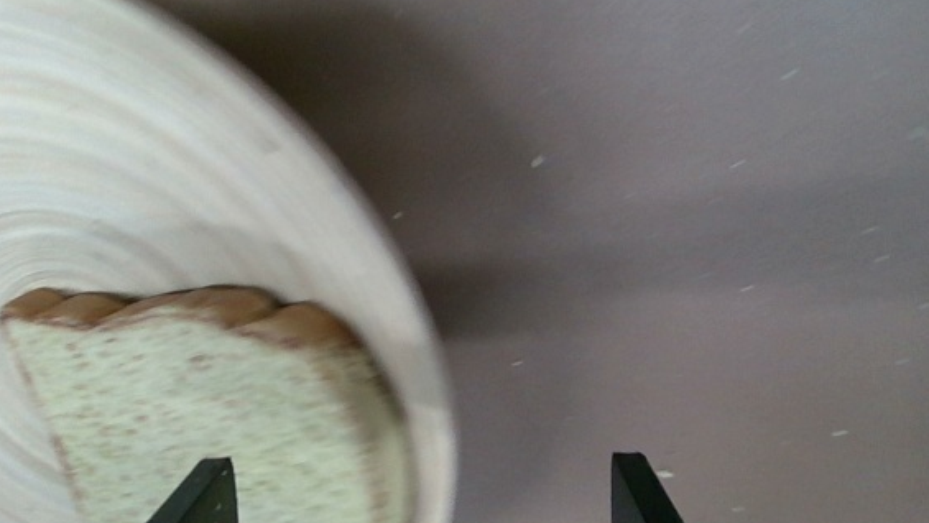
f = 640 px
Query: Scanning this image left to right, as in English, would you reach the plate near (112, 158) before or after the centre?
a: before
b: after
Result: a: before
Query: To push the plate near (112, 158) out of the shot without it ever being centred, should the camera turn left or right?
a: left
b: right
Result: b: right
